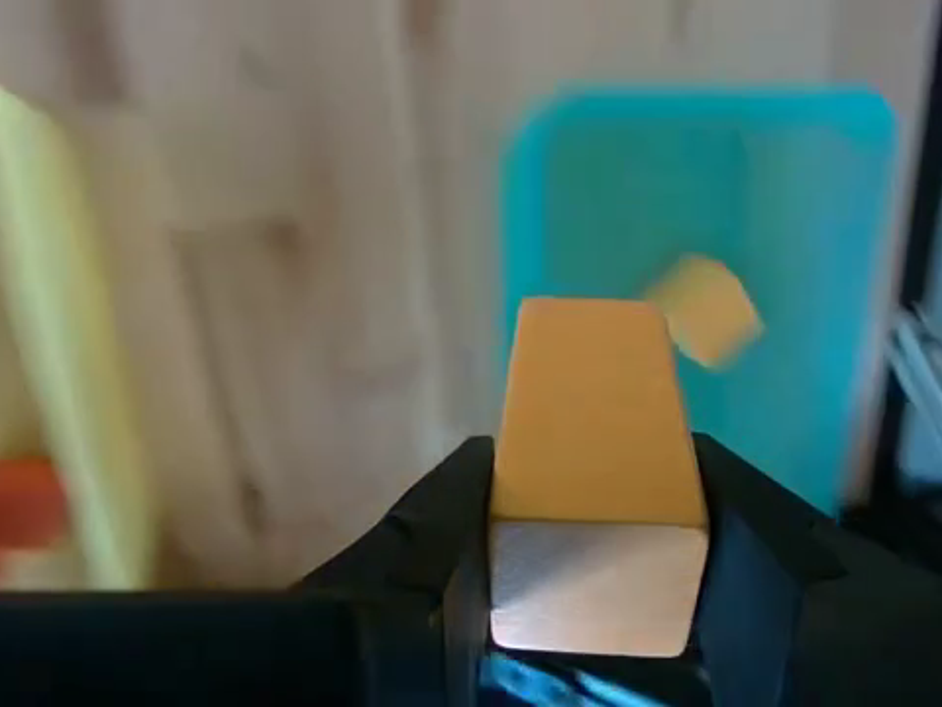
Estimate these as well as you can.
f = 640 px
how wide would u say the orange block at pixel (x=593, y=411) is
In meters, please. around 0.028 meters
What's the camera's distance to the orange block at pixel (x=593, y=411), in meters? around 0.099 meters
